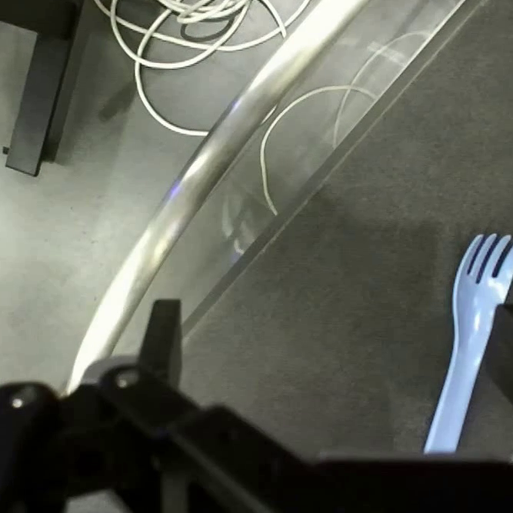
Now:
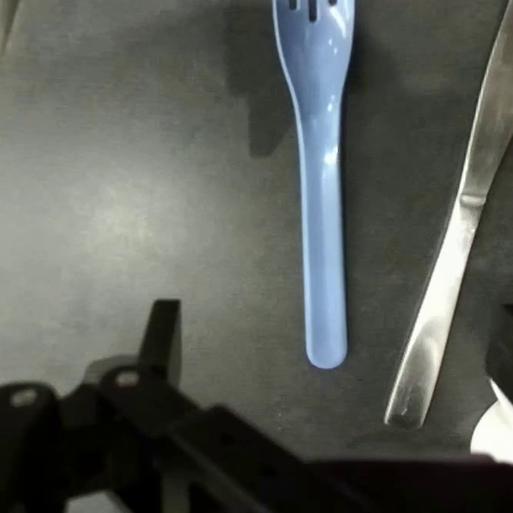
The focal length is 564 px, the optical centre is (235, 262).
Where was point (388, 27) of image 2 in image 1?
out of view
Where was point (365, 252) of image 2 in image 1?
[473, 441]
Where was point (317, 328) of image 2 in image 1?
hidden
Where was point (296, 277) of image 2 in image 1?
[417, 449]
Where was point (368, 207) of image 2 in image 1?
[483, 409]
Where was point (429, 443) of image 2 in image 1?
out of view
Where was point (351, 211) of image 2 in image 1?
[470, 409]
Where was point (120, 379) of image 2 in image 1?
on the gripper
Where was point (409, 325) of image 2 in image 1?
hidden
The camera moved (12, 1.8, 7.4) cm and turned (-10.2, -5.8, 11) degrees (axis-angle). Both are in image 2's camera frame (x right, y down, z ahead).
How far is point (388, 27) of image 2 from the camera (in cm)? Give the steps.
In image 1: out of view, so can't triangulate
Depth ≈ 19.7 cm
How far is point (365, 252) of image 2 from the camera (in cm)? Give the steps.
In image 1: (473, 441)
Lens distortion: small
With the camera's turn undone = (473, 441) rotated by (10.2, 5.8, -11) degrees = (555, 288)
Parallax in x = 555 - 365 = 190 px
Pixels from centre = 555 - 235 = 320 px
Depth = (focal length * move right - pixels from centre * move ahead) / parallax = (564 * 12 - 320 * 7.4) / 190 = (6768 - 2368) / 190 = 4400 / 190 = 23.2 cm
